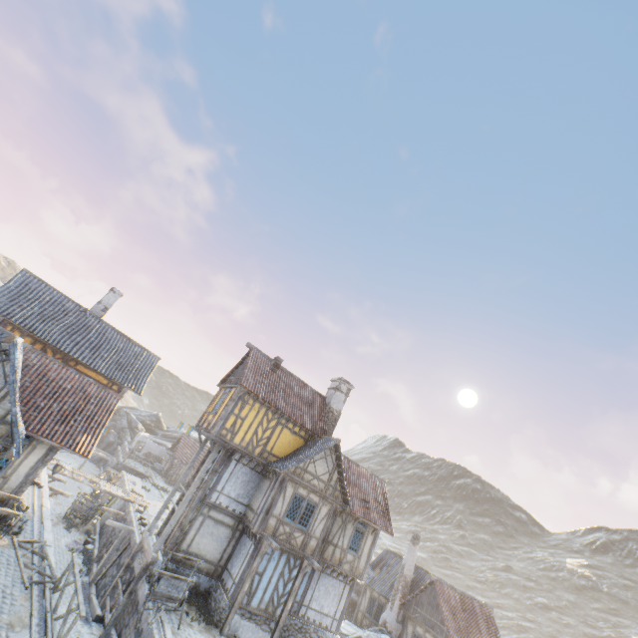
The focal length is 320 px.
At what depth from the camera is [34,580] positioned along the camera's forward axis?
11055 millimetres

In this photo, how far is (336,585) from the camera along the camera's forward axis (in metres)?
19.3

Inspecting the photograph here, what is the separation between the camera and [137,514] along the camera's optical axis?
23297 millimetres

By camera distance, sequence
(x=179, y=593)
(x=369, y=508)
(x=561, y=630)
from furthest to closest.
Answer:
1. (x=561, y=630)
2. (x=369, y=508)
3. (x=179, y=593)

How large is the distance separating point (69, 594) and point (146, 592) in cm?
833

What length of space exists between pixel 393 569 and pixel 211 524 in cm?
1974

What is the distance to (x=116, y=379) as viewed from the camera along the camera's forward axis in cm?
2120

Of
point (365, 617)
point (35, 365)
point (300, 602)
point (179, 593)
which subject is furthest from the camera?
point (365, 617)

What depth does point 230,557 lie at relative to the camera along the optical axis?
17.5 metres

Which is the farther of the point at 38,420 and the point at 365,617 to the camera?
the point at 365,617

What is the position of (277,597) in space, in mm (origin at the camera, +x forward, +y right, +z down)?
(16188, -2099, 14139)

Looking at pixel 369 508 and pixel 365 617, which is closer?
pixel 369 508

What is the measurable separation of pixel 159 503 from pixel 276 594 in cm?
1915

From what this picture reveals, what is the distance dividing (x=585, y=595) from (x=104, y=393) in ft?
330

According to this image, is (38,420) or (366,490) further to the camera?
(366,490)

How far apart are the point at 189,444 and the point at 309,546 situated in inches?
1330

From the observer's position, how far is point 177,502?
19141 millimetres

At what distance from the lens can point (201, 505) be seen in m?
17.2

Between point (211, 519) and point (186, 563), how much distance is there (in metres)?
2.12

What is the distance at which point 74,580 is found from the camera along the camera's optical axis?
10430mm

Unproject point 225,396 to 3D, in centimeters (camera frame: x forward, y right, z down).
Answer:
(1973, -577, 478)

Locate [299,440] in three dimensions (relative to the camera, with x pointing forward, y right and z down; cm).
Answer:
(2033, -124, 772)

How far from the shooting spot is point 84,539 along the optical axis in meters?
24.0
